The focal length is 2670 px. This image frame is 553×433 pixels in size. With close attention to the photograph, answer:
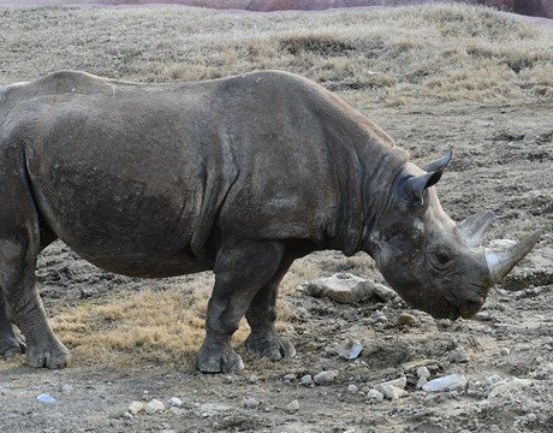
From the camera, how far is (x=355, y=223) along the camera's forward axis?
51.5 feet

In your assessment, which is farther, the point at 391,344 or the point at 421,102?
the point at 421,102

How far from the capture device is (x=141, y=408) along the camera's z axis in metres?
14.3

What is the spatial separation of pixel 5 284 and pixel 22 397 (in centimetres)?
146

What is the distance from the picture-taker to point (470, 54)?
31.8 m

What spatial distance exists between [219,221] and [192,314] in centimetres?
260

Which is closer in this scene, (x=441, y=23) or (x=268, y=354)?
(x=268, y=354)

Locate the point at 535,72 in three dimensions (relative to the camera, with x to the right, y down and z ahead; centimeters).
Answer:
(289, -160, 2977)

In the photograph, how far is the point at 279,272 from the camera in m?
16.4

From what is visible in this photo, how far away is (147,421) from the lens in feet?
45.7

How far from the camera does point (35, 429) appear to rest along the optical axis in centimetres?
1373

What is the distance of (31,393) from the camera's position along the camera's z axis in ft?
49.1

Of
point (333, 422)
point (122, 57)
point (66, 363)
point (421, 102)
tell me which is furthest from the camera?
point (122, 57)

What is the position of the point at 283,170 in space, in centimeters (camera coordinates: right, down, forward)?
(4, -27, 1534)

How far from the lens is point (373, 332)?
17091mm

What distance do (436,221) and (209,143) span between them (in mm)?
1406

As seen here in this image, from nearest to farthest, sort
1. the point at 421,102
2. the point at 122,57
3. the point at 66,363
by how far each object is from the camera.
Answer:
the point at 66,363, the point at 421,102, the point at 122,57

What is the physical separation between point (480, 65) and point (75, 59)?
648 cm

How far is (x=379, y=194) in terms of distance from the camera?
15.6 metres

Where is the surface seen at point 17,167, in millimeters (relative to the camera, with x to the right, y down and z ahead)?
(-1523, -286, 15661)

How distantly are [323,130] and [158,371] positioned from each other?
5.69 feet

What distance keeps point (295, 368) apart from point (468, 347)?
1.04m

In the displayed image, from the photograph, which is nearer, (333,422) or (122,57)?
(333,422)
